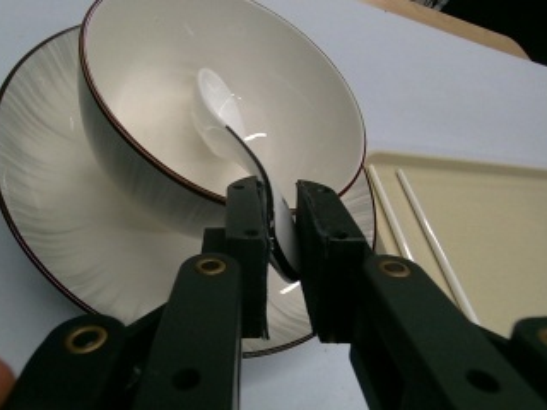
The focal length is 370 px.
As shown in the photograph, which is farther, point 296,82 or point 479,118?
point 479,118

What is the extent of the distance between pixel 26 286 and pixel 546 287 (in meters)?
0.346

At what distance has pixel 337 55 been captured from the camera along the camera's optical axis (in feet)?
1.095

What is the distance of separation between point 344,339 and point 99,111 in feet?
0.292

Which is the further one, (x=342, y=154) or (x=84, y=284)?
(x=342, y=154)

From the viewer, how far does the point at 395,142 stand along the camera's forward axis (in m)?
0.308

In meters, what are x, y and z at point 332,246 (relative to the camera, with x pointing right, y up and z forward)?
(0.012, -0.009, 0.079)

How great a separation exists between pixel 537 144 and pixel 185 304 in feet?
1.650

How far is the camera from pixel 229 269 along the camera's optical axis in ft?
0.231

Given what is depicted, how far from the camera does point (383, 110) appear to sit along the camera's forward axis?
324 millimetres

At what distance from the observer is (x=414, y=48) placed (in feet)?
1.382

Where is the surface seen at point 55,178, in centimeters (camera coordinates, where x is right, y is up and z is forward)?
(-9.2, 1.1, 14.9)

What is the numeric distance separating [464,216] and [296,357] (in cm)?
18.9

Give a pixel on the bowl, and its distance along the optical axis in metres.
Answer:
(296, 93), 0.182 metres

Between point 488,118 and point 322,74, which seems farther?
point 488,118

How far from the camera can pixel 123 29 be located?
5.62 inches

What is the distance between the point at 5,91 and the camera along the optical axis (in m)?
0.134

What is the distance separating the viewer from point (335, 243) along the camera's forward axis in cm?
7.9
